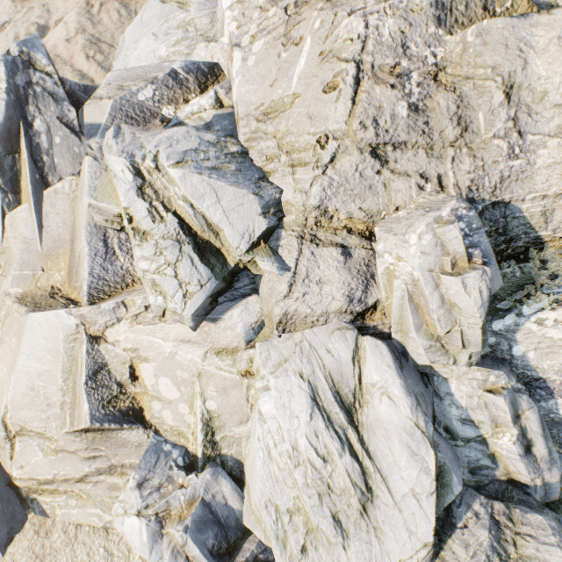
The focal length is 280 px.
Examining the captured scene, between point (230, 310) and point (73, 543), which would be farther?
point (73, 543)

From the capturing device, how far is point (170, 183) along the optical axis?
780 cm

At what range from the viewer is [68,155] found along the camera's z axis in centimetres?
964

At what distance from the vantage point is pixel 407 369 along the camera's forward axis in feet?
24.7

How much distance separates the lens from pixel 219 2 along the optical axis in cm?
961

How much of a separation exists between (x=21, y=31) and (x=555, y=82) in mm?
35577

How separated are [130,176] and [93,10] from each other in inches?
1018

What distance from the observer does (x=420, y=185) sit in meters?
7.50

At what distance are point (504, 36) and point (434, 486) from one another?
1074cm

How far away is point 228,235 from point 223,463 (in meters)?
6.99

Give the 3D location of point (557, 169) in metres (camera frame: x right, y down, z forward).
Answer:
(6.80, -2.73, 6.91)

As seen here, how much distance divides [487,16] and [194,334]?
38.7 feet

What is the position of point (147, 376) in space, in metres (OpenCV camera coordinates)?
(-4.27, 3.04, 8.97)

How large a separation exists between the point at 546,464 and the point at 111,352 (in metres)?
12.5

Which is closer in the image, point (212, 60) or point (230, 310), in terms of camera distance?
point (230, 310)

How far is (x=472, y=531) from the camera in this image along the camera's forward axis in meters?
6.30

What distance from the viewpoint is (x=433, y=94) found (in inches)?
292

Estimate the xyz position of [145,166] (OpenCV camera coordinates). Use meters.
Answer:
(-3.76, -3.18, 7.79)

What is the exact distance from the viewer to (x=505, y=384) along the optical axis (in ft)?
22.8

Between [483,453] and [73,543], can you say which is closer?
[483,453]

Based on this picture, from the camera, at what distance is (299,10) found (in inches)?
326
